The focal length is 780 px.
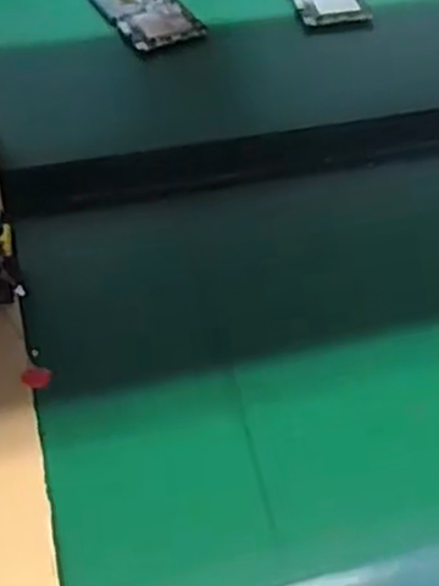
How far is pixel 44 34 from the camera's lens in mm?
682

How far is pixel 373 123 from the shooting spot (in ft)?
2.017

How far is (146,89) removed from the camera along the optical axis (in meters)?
0.661

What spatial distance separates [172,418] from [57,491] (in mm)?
74

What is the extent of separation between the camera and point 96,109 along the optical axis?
641 mm

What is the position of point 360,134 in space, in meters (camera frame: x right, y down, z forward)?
(0.112, -0.125, 0.614)

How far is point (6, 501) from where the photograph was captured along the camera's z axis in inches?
15.90

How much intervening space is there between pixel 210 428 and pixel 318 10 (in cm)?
43.8

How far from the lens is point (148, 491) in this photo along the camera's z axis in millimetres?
412

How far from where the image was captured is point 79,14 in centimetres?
70.8

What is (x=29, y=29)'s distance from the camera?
0.692m

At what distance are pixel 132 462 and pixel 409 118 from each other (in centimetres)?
35.8

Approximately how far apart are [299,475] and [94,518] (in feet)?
0.362

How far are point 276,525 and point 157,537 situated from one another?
0.061 metres

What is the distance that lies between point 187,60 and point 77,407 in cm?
35.5

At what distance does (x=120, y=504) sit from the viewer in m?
0.406

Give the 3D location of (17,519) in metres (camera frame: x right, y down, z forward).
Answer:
(-0.101, 0.114, 0.396)

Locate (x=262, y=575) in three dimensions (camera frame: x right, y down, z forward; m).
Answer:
(0.022, 0.142, 0.380)
